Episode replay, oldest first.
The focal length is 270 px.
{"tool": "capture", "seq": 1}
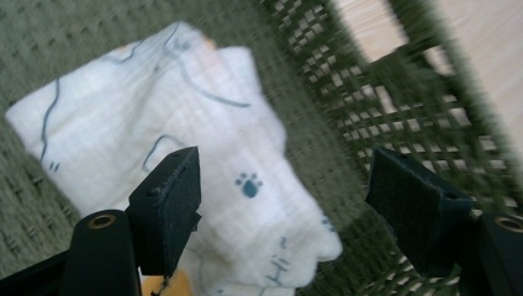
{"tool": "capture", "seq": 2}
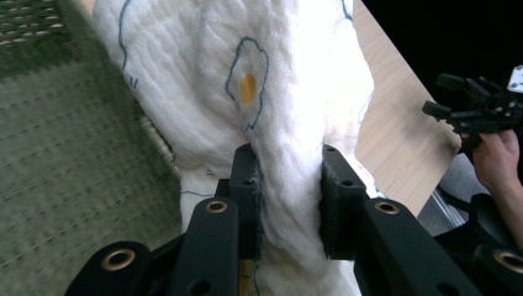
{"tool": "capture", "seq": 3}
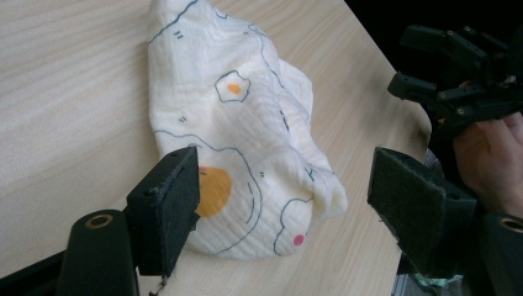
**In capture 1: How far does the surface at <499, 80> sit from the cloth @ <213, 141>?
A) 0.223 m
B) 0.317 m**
B

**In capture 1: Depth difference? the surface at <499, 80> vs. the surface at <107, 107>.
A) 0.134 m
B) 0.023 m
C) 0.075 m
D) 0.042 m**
A

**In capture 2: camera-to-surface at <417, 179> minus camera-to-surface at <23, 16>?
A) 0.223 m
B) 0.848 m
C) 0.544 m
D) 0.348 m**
A

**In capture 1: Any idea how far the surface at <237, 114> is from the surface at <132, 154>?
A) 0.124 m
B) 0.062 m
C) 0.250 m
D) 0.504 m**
B

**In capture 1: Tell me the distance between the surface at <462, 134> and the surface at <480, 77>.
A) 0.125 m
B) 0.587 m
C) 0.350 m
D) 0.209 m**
D

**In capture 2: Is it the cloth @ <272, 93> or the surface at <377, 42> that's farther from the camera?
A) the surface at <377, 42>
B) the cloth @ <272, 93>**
A

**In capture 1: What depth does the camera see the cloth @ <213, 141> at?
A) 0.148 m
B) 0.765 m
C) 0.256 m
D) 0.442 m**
A

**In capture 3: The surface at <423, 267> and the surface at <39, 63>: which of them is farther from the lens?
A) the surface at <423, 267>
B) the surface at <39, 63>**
B

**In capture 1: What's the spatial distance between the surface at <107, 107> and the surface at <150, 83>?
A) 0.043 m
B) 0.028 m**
B

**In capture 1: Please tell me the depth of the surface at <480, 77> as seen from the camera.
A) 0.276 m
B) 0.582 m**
A

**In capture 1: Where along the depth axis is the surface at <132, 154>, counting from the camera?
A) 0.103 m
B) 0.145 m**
B

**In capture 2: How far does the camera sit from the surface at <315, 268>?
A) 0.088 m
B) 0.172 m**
A

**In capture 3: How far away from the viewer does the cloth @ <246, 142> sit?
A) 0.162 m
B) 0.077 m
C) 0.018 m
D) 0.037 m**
A

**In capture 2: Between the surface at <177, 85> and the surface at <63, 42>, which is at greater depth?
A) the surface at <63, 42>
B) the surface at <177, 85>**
A

